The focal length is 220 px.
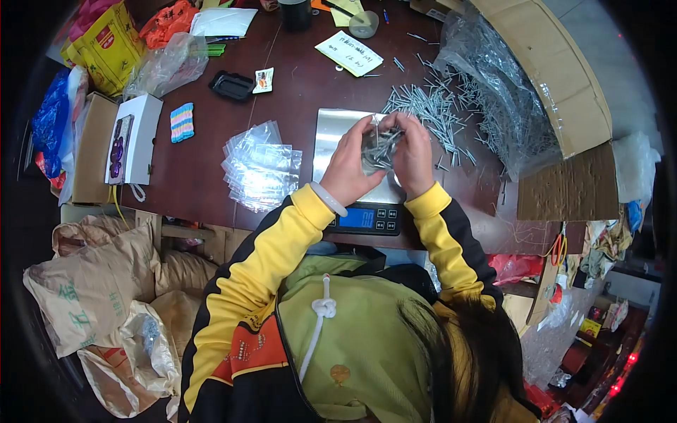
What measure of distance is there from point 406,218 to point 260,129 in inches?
13.00

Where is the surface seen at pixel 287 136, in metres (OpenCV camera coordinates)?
(-0.097, -0.141, 0.390)

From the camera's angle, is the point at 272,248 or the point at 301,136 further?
the point at 301,136

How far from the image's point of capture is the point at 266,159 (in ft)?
1.27

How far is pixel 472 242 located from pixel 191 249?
1046mm

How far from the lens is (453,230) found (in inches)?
11.13

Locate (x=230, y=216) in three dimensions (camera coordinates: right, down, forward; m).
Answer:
(-0.213, 0.013, 0.390)

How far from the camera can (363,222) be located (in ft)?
1.26

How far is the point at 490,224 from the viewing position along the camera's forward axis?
0.41 metres

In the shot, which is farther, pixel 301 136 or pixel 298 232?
pixel 301 136

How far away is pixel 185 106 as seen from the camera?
0.36 meters

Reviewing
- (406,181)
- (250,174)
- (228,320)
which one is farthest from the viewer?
(250,174)

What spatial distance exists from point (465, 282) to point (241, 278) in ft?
1.09

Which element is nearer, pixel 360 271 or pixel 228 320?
pixel 228 320

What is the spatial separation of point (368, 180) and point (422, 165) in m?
0.08

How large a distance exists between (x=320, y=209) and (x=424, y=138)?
0.17 m

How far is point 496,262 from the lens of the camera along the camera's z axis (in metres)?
0.68

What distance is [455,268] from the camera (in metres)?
0.28

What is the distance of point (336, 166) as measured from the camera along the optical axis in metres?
0.28

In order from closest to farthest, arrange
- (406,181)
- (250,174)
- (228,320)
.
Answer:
(228,320), (406,181), (250,174)

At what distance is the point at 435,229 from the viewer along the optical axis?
288mm

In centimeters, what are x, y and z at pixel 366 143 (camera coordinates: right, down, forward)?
(4.6, -11.2, 35.1)

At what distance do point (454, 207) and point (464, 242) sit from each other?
56mm
